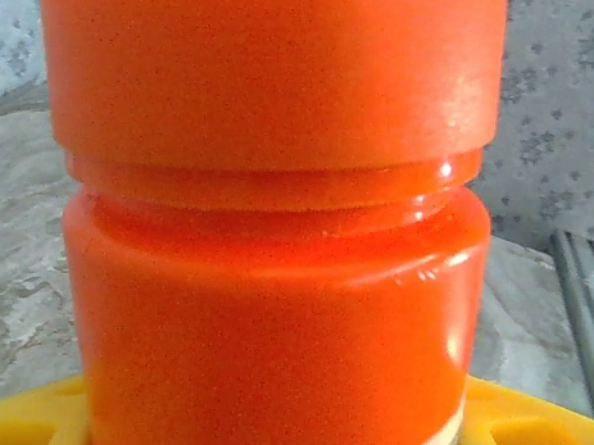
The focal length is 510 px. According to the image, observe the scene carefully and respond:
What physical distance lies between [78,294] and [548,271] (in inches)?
25.61

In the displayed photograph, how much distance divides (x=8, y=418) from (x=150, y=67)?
0.173 feet

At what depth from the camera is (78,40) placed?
4.1cm

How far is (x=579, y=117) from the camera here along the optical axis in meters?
0.609

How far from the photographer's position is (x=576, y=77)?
1.923 ft

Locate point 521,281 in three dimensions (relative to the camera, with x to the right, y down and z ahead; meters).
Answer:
(0.253, 0.066, 0.586)

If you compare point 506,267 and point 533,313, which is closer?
point 533,313

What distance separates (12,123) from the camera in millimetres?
577

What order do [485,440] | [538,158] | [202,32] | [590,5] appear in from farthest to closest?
1. [538,158]
2. [590,5]
3. [485,440]
4. [202,32]

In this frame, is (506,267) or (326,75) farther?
(506,267)

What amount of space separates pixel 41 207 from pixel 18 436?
1.551 ft

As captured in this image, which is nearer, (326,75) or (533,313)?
(326,75)

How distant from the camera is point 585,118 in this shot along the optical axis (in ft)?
1.995

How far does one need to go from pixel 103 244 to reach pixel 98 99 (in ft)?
0.046

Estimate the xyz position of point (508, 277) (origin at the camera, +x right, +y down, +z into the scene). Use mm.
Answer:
(238, 62, 584)

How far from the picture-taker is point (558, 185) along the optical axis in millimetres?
662

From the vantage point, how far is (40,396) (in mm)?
69

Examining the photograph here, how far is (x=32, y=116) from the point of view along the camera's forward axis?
60.0cm

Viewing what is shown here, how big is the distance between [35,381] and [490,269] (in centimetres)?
47.6

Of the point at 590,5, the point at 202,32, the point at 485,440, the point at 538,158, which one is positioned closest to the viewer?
the point at 202,32

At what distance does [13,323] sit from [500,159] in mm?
581

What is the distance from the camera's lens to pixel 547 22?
56.1 cm

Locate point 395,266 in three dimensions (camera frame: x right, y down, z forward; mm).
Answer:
(9, 4, 46)
